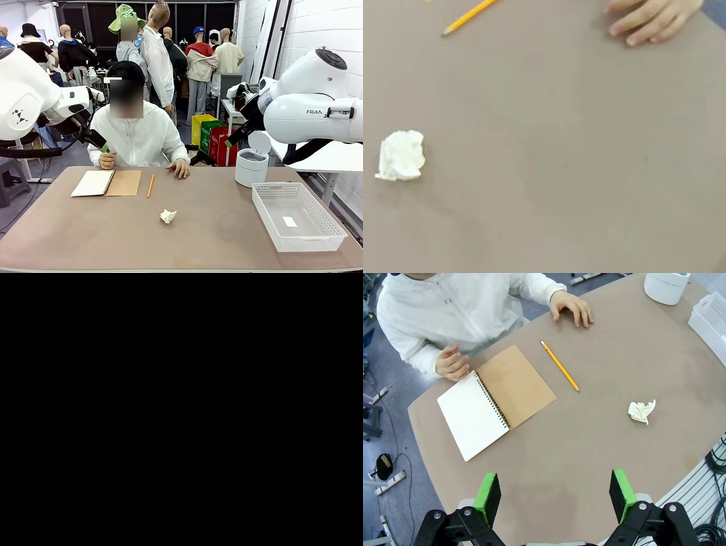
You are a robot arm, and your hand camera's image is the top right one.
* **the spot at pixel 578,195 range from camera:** 19.4in.
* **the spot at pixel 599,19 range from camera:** 22.6in.
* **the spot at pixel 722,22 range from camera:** 65.0in.
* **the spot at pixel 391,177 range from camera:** 19.2in.
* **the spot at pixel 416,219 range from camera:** 18.8in.
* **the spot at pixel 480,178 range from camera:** 19.5in.
